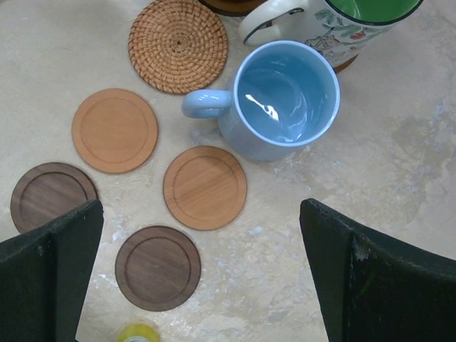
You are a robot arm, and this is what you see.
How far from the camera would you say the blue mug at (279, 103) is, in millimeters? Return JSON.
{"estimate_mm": 360}
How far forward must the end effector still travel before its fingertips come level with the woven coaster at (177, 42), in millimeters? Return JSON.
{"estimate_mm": 253}
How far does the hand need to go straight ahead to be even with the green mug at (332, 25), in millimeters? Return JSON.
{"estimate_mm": 177}
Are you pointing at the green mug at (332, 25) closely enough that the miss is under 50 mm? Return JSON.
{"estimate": false}
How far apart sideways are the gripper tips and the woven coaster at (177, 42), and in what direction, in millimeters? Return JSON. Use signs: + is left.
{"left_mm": 26}
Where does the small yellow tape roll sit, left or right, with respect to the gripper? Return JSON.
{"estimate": "left"}
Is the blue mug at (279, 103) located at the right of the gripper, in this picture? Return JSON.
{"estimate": true}
